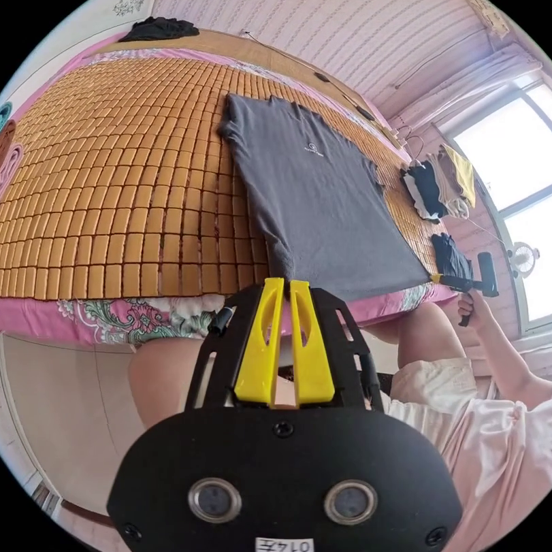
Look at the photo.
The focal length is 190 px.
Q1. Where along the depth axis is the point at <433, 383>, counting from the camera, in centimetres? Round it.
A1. 24 centimetres.

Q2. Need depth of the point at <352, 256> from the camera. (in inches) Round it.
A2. 13 inches.

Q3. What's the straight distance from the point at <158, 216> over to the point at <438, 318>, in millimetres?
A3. 664 millimetres.

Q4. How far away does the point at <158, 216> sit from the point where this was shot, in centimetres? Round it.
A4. 21 centimetres.

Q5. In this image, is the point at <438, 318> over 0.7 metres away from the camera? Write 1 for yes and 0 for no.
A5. 0

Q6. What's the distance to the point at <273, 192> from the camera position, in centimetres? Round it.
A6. 30 centimetres.

